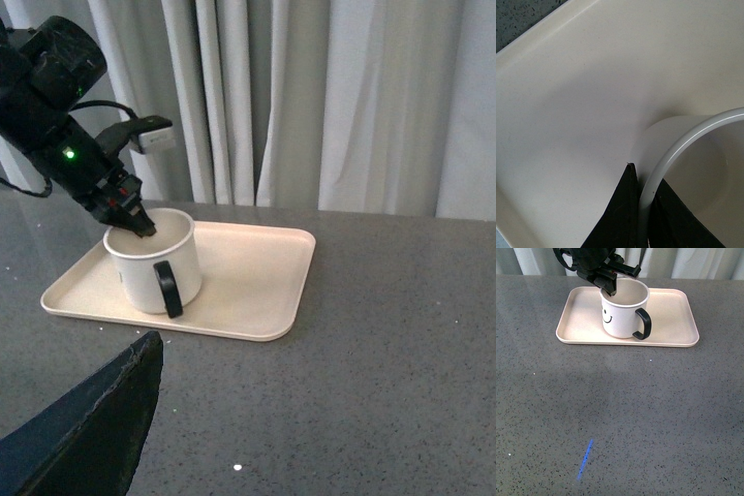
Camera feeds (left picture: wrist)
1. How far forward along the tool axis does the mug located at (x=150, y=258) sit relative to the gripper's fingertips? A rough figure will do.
278 millimetres
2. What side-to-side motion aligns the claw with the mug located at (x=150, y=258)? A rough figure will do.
159 millimetres left
